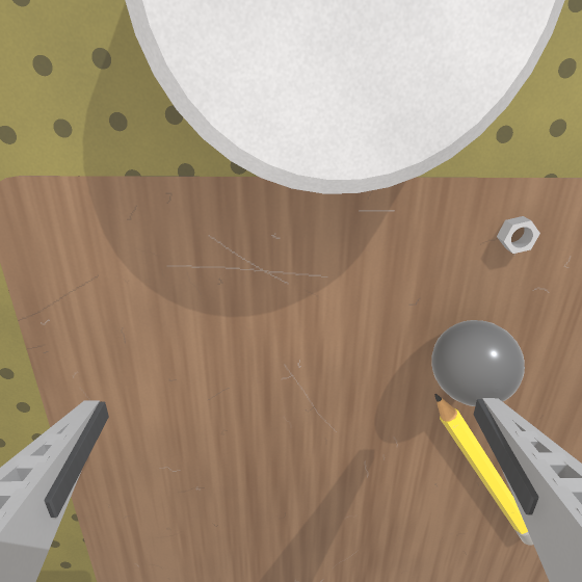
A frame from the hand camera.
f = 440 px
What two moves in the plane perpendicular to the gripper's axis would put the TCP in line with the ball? 56 mm to the right / 9 mm up.
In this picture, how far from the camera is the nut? 138 mm.
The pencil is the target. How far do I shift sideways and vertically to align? 76 mm to the right / 54 mm down.
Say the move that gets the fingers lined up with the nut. 73 mm to the right / 39 mm up.
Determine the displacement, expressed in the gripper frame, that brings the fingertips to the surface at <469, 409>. 69 mm to the right / 31 mm down / 33 mm forward.
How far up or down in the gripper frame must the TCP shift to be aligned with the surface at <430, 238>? 39 mm up.
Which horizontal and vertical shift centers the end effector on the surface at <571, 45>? 74 mm to the right / 93 mm up.
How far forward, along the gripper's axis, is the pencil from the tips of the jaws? 26 mm.
